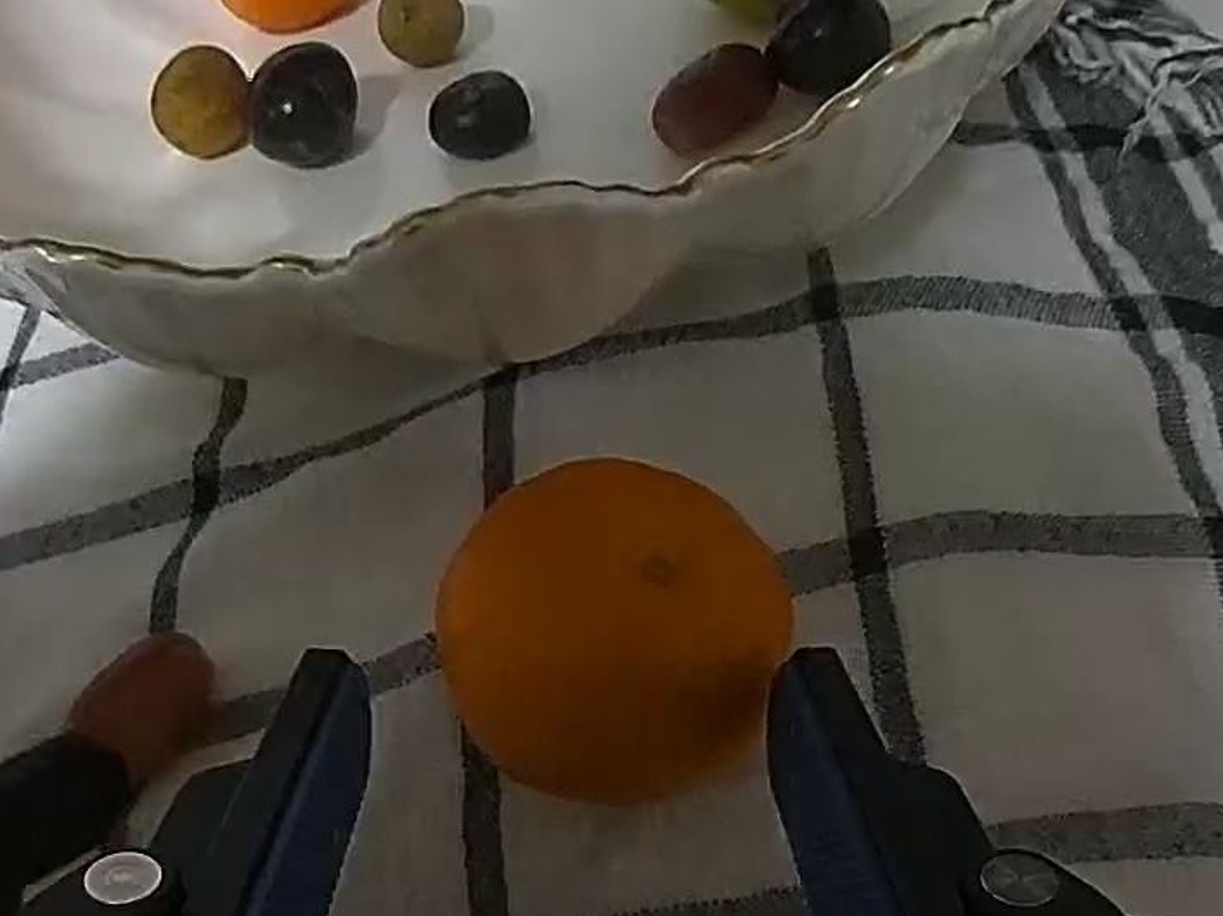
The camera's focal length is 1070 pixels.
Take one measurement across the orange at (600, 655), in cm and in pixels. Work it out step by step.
Actual span: about 4.5 cm
Opposite edges: (551, 796), (666, 470)
Span in pixels = sqrt((666 - 551)^2 + (796 - 470)^2) = 346 px
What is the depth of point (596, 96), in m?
0.239
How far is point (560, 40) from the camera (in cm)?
25.8
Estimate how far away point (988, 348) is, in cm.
18.2
